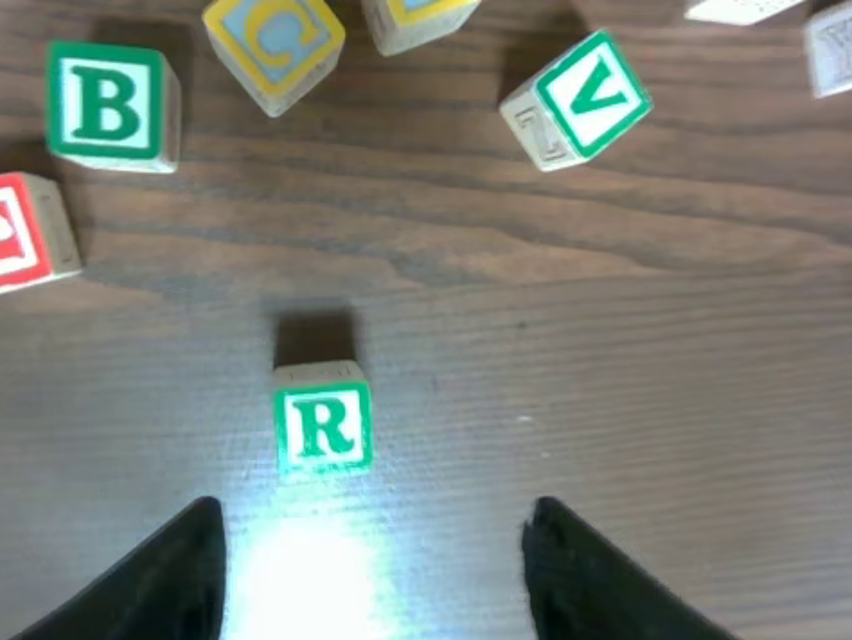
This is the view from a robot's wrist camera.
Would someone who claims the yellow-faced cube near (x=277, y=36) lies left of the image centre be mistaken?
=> no
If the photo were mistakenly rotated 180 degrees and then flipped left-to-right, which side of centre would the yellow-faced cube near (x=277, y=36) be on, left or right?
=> left
